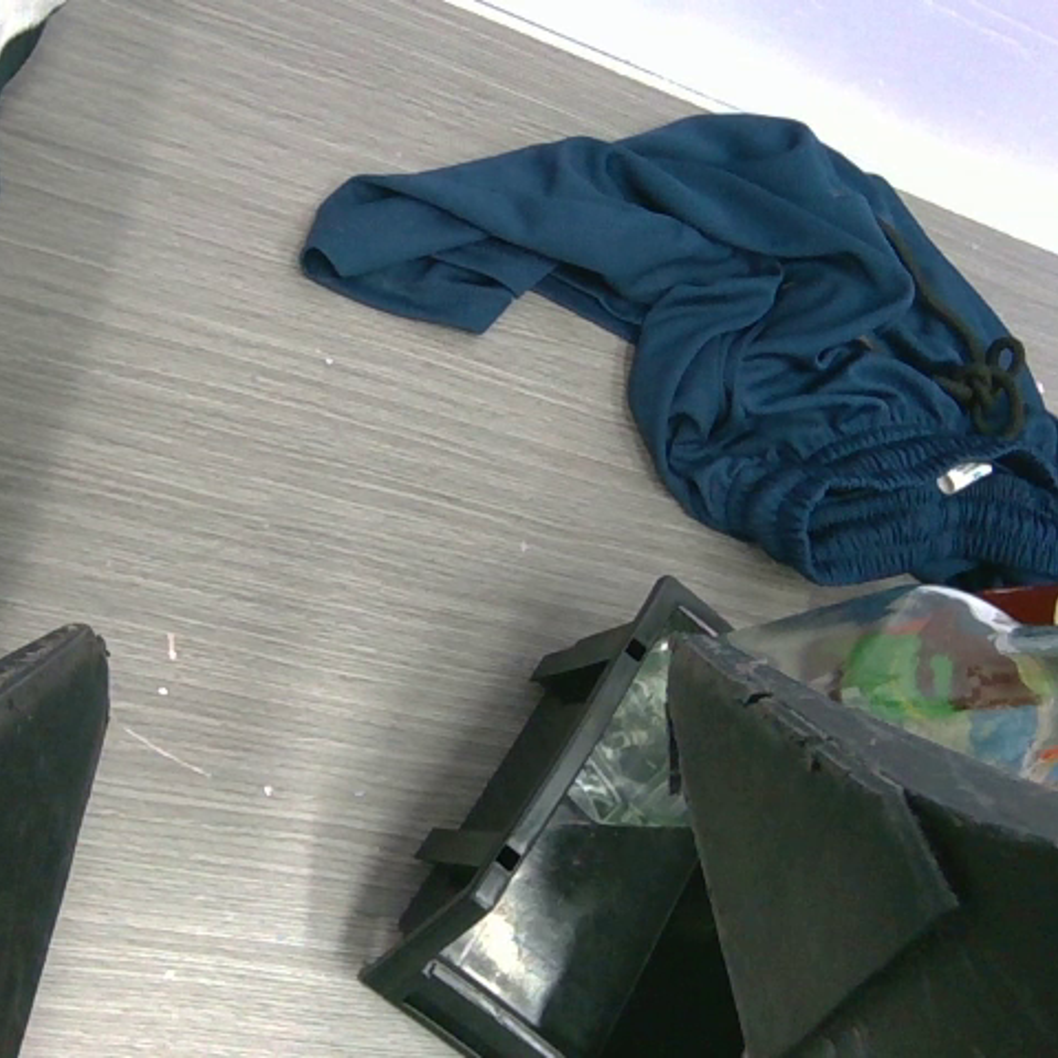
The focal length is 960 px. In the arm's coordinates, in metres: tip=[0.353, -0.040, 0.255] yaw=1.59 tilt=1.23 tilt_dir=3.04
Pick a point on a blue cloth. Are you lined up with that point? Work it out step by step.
Blue cloth: pixel (702, 232)
Where the gripper would land if lowered vertically: (193, 779)
Offset right in the image: about 0.222 m
Offset up in the image: about 0.265 m
Image right, in the arm's axes = (cos(yaw), sin(yaw)) = (cos(1.59), sin(1.59)) = (-0.019, 1.000)
Image up, in the arm's axes = (-sin(yaw), cos(yaw)) = (-1.000, -0.019)
Move = offset right * image right + offset up * image up = 0.222 * (-0.019, 1.000) + 0.265 * (-1.000, -0.019) = (-0.269, 0.217) m
Goal = tip + move = (0.353, -0.040) + (-0.269, 0.217) = (0.084, 0.177) m
Distance to move = sqrt((-0.269)^2 + 0.217^2) = 0.346 m
Lined up (within 0.02 m)? 0.346 >= 0.02, so no
